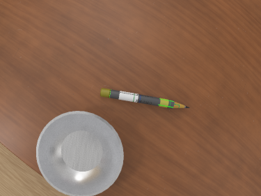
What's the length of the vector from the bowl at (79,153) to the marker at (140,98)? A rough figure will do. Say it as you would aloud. One hundred seven millimetres.
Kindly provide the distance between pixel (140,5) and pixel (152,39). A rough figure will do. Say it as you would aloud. Fifty-seven millimetres.
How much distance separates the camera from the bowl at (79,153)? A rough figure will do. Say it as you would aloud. Two hundred forty-one millimetres.
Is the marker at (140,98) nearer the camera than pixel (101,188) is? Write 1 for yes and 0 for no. 0
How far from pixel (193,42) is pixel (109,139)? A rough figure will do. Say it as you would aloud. One hundred eighty-eight millimetres.
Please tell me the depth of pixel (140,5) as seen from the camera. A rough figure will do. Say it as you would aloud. Two hundred seventy-one millimetres.
